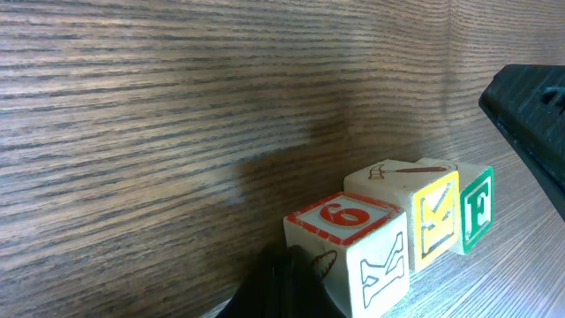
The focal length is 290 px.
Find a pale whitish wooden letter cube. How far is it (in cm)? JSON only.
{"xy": [348, 229], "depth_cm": 8.4}
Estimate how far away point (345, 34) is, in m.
0.107
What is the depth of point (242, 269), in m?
0.094
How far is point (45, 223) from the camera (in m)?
0.064
